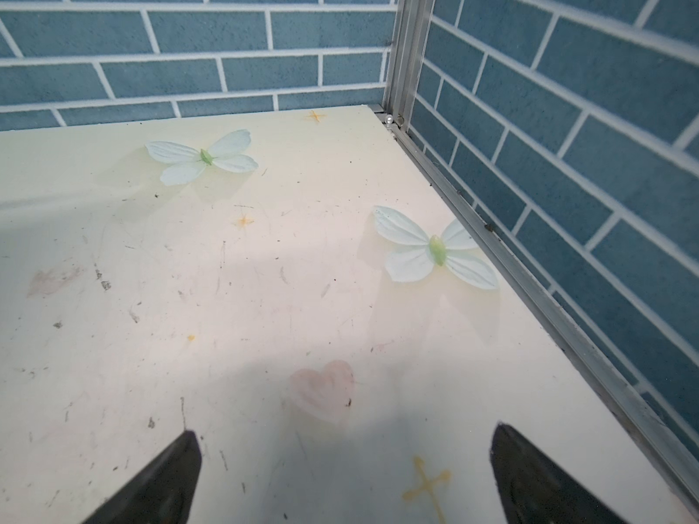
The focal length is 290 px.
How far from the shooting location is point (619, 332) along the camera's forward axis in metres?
0.23

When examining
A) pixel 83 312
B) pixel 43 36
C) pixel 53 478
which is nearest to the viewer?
pixel 53 478

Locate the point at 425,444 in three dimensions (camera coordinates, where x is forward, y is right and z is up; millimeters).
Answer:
(151, 39, -89)

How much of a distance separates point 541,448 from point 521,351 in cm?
5.4

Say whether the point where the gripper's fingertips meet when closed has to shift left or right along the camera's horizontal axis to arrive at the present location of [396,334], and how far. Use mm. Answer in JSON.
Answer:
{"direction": "right", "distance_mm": 34}

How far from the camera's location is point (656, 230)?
0.20 m

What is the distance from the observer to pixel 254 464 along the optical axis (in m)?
0.14

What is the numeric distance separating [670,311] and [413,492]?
0.683 ft

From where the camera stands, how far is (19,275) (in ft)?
0.64

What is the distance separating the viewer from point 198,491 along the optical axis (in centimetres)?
13.0

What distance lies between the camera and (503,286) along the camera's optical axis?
0.739ft

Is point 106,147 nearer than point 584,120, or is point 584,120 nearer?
point 584,120

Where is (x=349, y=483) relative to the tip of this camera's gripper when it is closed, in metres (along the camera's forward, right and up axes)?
(0.045, 0.003, -0.045)

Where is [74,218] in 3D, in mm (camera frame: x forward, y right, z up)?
(233, -221, 32)

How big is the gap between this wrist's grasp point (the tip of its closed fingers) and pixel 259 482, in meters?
0.07

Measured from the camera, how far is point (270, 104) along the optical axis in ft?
1.36

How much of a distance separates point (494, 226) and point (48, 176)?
44.5cm

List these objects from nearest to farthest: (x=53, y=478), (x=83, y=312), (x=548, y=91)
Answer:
1. (x=53, y=478)
2. (x=83, y=312)
3. (x=548, y=91)

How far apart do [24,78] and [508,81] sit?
0.49m

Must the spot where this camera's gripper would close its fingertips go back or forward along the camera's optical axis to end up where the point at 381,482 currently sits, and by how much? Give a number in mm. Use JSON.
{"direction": "forward", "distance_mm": 46}

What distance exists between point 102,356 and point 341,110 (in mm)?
360

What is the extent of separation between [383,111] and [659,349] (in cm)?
40.1

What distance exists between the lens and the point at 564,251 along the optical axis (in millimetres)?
265

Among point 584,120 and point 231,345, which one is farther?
point 584,120

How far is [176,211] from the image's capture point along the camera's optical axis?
24.8 cm

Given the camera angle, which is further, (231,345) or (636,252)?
(636,252)

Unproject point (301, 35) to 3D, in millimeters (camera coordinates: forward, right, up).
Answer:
(372, -59, 260)
